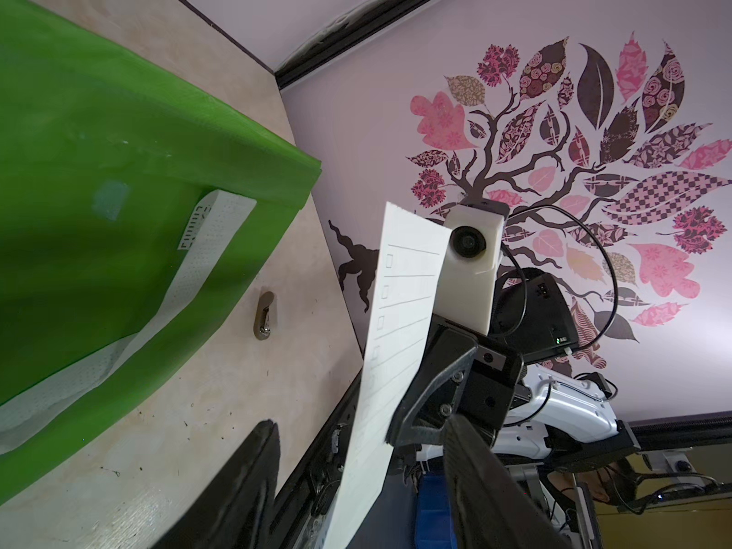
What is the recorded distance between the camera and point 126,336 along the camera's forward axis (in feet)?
0.507

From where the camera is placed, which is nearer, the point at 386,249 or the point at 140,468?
the point at 386,249

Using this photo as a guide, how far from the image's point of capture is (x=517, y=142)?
69.3 centimetres

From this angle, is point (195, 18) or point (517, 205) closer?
point (195, 18)

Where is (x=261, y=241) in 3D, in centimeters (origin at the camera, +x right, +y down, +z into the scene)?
(-6.9, -2.1, 19.9)

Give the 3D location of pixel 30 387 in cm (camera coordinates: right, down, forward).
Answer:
(-14.0, 4.4, 12.5)

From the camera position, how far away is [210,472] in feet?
1.069

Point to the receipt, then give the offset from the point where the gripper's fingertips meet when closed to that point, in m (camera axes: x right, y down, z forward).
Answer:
(396, 333), offset (0.014, -0.027, 0.019)

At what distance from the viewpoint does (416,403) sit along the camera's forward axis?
0.482 feet

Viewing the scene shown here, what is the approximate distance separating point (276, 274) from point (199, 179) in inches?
16.27

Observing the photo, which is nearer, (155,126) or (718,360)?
(155,126)

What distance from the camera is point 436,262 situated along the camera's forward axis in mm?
138

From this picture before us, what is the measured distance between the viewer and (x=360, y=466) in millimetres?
119

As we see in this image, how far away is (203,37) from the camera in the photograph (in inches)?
20.30

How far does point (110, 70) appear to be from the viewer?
8.2 cm

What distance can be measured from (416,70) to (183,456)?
2.716 feet

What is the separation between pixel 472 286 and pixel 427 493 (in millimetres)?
809

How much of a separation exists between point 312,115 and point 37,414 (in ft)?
2.775
